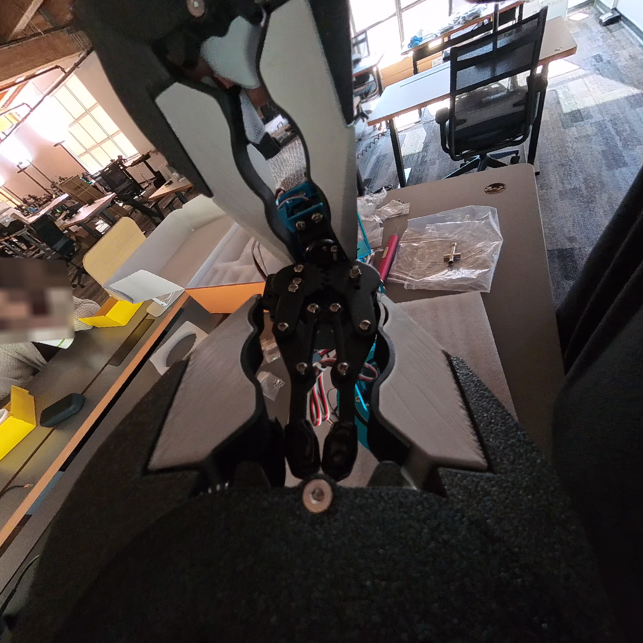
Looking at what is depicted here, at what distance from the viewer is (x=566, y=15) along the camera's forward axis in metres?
3.72

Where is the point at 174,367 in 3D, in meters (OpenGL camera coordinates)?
(-0.047, -0.015, -0.086)

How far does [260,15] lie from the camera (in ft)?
0.32

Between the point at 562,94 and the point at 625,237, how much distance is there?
381.5cm

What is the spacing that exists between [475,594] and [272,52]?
0.16 metres

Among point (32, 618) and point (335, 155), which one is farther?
point (335, 155)

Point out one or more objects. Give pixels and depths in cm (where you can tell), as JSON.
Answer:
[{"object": "orange box", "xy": [226, 295], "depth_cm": 55.7}, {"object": "grey desk", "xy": [504, 215], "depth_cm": 47.7}, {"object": "metal cross wrench", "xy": [452, 256], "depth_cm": 45.5}, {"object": "office chair", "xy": [494, 87]}]

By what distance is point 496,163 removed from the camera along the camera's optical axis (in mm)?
2044

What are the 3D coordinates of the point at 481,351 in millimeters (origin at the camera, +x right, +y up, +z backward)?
(205, -39, -346)

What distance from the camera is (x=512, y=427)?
0.226 feet

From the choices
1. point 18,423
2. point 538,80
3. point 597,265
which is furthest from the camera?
point 538,80

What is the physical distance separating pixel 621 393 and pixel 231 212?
0.25 metres

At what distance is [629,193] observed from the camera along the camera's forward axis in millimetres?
224

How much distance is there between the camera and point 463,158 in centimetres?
197.8

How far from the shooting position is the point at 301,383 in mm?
104

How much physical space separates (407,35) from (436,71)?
11.178 feet

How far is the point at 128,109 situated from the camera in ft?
0.36

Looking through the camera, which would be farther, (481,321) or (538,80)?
(538,80)
